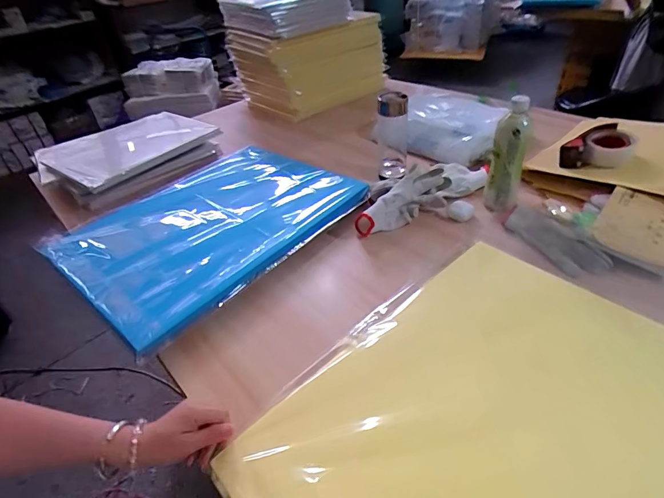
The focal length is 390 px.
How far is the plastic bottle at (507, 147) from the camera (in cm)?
73.2
